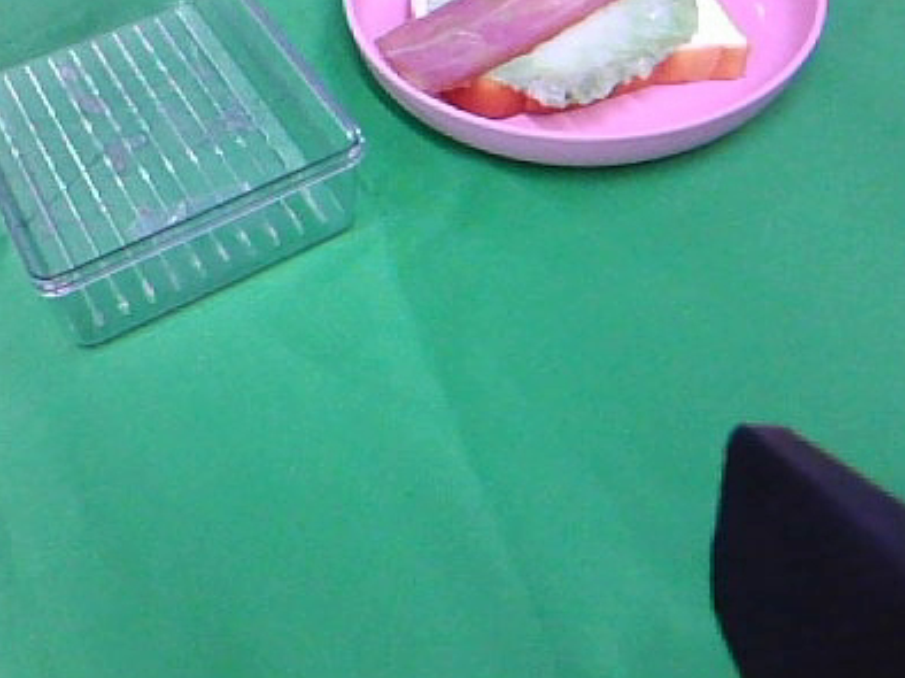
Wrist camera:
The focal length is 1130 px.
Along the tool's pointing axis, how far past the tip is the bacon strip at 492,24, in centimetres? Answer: 38.7
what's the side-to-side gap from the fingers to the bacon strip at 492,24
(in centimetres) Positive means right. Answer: +7.3
